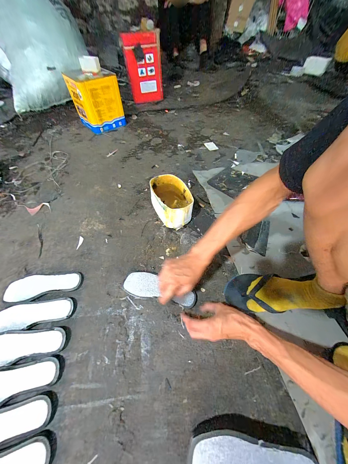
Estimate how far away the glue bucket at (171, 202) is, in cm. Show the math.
Endpoints: (171, 174), (171, 229)
Physical size ≈ 21.8 cm
Size in pixels = 229 - 174 = 55 px
Focal length ≈ 160 px
Distance from the camera = focal length * physical size / size in pixels = 160 * 21.8 / 55 = 63.4 cm
